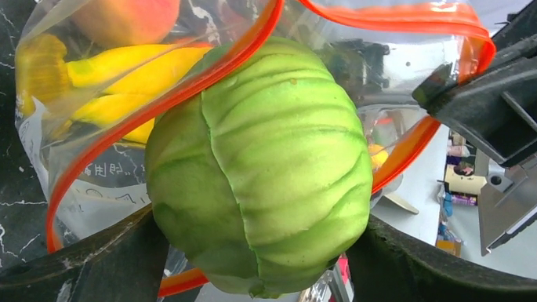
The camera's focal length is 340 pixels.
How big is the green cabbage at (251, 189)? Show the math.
Actual span ≈ 7.1 cm
Edges: (173, 245), (357, 115)
Span in the image = √((357 − 173)² + (245 − 115)²) = 225 px
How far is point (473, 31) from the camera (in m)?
0.12
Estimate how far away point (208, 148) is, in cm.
9.5
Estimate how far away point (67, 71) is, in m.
0.14
